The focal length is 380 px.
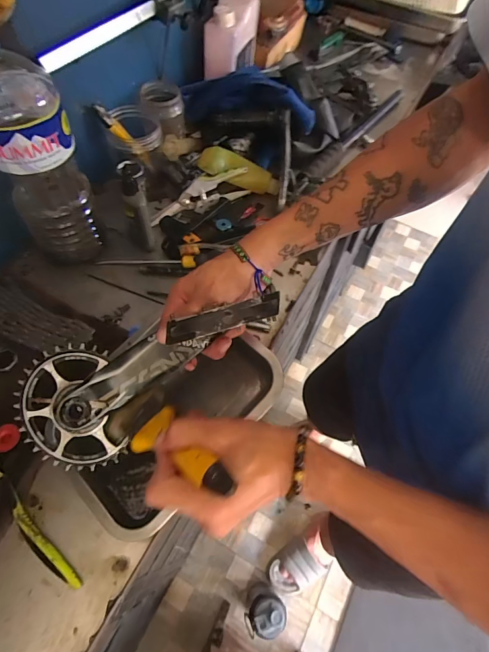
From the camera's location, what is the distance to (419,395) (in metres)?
0.356

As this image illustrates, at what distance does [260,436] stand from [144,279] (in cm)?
36.8

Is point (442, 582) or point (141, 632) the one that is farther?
point (141, 632)

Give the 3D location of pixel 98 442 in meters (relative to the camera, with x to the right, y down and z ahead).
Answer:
(-0.157, 0.125, 0.406)

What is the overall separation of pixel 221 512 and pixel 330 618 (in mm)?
1153

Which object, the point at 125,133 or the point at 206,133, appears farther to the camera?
the point at 206,133

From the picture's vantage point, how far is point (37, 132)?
402 millimetres

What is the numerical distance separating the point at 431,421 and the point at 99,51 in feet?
2.093

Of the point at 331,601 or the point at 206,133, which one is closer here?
the point at 206,133

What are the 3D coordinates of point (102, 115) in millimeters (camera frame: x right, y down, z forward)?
(-222, -330, 582)

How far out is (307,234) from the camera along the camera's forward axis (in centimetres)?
38.5

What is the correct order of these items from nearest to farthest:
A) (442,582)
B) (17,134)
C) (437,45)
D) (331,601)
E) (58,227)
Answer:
(442,582)
(17,134)
(58,227)
(437,45)
(331,601)

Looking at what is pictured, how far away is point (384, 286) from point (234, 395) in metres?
1.416

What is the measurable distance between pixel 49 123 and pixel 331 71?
2.473 feet

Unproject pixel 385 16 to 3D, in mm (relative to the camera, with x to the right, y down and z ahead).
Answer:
(384, -842, 1009)

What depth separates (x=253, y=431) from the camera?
1.043 ft

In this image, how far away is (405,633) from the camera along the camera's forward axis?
1.114 metres

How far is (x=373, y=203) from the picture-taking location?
1.224 feet

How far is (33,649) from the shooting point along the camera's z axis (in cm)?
37.7

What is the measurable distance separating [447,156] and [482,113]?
0.042 metres

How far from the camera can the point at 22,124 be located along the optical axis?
38.9 centimetres

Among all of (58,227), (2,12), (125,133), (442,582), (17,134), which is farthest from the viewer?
(125,133)

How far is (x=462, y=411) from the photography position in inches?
11.50
